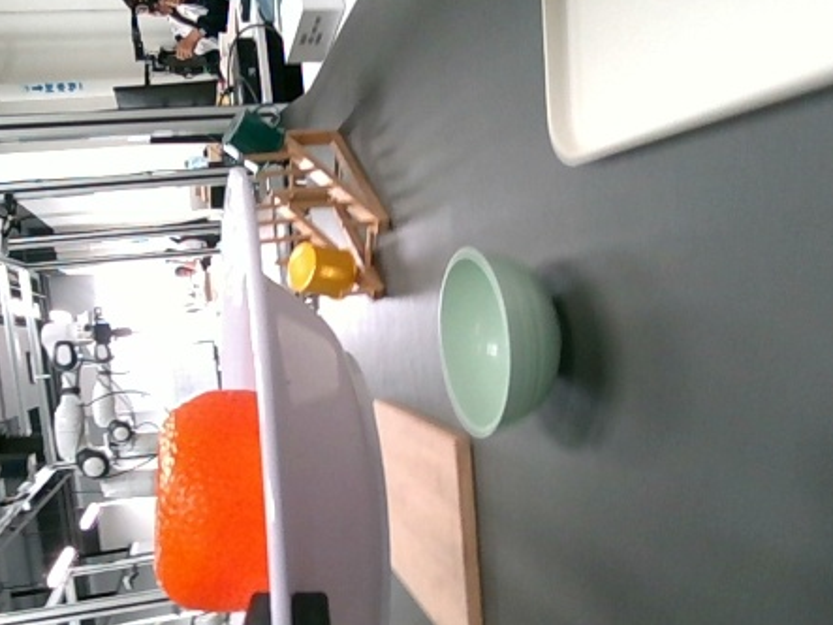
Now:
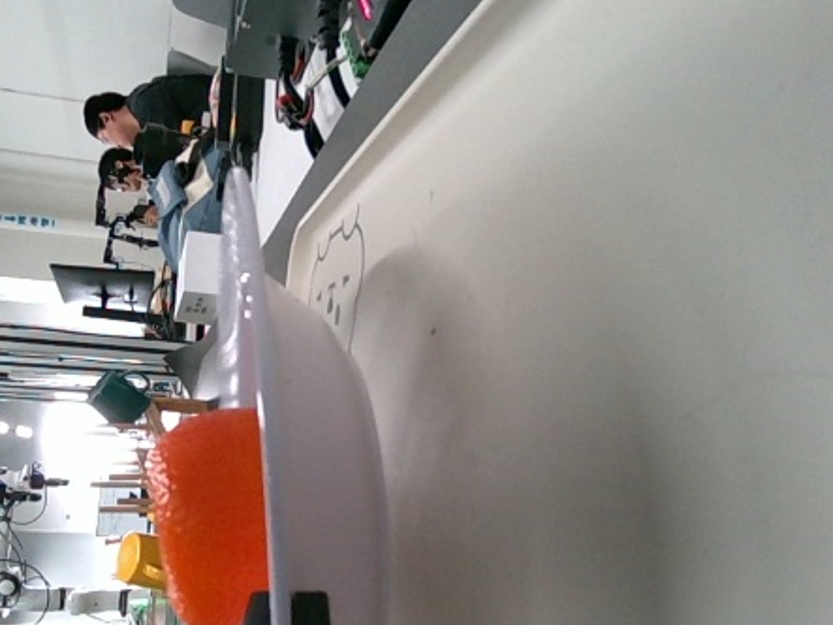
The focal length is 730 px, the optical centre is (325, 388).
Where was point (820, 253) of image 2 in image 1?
out of view
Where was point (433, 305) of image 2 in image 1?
out of view
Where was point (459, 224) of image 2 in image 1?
out of view
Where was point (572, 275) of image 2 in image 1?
out of view
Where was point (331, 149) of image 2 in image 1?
out of view
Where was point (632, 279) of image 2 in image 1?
out of view
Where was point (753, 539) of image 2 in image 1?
out of view
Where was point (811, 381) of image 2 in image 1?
out of view
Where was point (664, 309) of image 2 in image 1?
out of view
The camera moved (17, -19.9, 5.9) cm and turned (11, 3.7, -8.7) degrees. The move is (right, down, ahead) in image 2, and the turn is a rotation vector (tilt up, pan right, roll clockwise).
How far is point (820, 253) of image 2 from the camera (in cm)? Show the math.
Match in image 1: out of view, so can't triangulate
Depth ≈ 9.9 cm
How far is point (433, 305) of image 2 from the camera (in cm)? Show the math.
Match in image 1: out of view, so can't triangulate
Depth ≈ 23.3 cm
